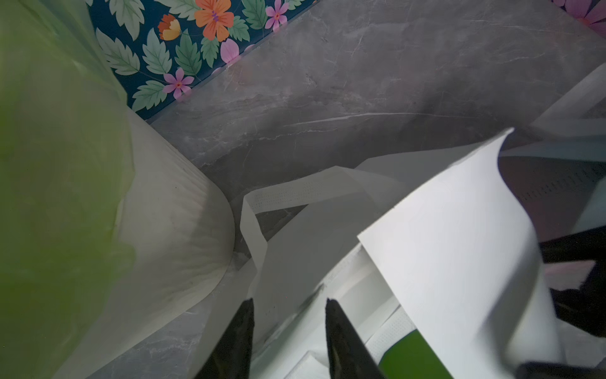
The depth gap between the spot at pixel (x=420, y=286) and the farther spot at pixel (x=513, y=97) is 11 inches.
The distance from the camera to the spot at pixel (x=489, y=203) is 4 inches.
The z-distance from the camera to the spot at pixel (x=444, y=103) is 15 inches.
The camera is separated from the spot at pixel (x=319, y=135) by 15 inches.
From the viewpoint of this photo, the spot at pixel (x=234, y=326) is 3 inches away.
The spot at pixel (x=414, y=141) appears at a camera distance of 15 inches.
